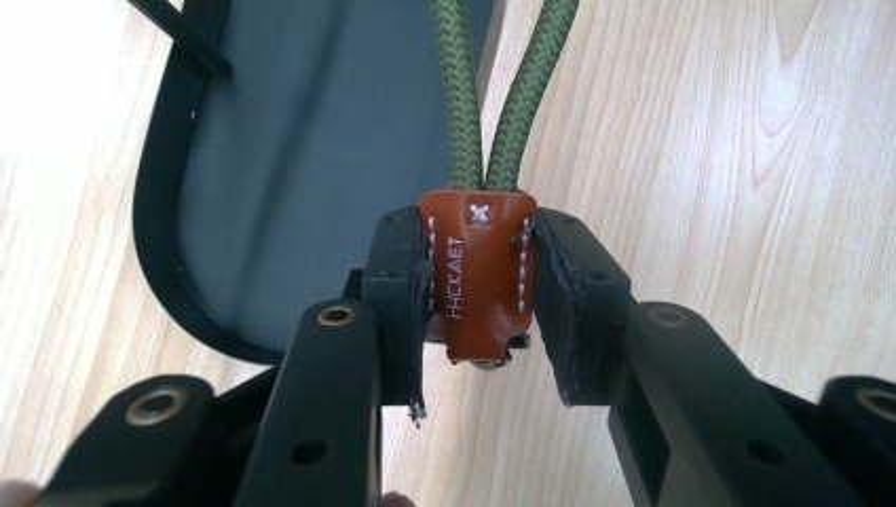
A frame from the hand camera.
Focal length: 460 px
Before the grasp: does the orange-brown tag @ (476, 222) fit within a 0.9 centimetres grip aperture? (yes/no)
no

How long is the orange-brown tag @ (476, 222) in reality? (Unit: cm) Roughly is fine.
around 3 centimetres

